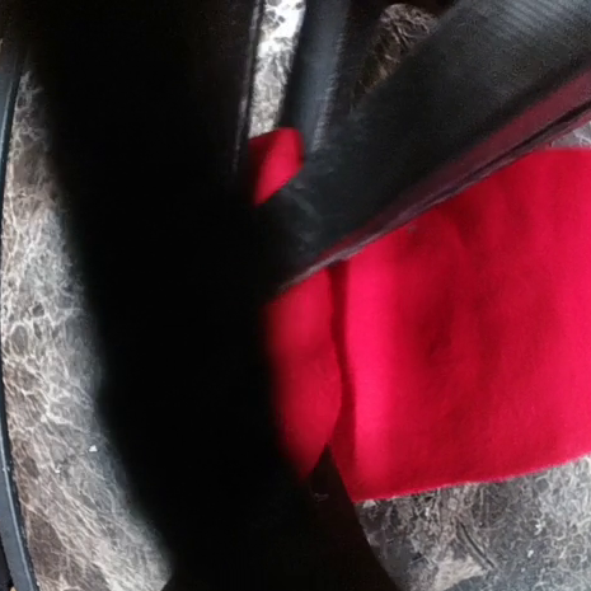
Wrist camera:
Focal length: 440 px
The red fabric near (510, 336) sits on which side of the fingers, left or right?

right

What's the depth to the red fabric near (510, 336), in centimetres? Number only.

9.1

